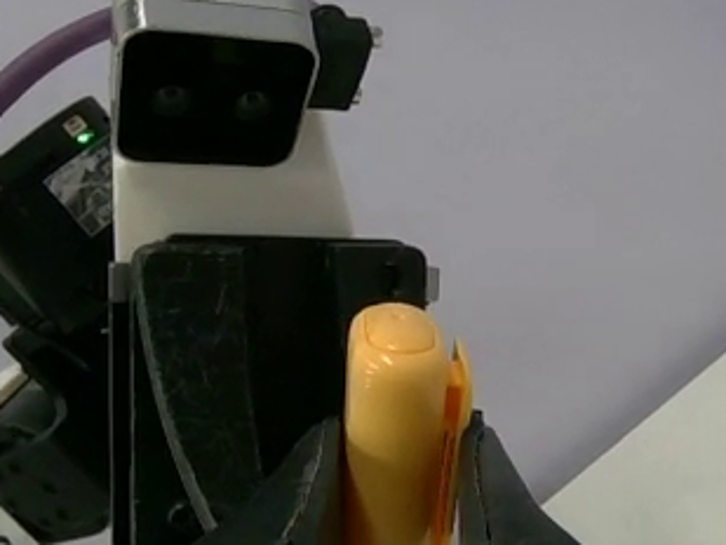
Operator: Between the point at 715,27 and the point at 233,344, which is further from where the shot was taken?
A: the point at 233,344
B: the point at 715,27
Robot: B
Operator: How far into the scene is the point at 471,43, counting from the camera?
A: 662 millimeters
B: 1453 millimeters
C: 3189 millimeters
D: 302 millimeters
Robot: A
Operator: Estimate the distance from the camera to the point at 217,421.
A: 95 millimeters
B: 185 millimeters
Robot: B
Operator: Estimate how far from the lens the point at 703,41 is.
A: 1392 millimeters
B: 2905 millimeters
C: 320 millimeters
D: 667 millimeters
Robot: D
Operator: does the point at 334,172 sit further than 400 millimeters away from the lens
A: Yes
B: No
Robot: B
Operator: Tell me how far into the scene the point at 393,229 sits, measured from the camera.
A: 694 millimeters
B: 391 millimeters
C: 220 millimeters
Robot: A
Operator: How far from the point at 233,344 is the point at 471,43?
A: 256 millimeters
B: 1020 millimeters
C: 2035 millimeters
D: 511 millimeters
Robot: D
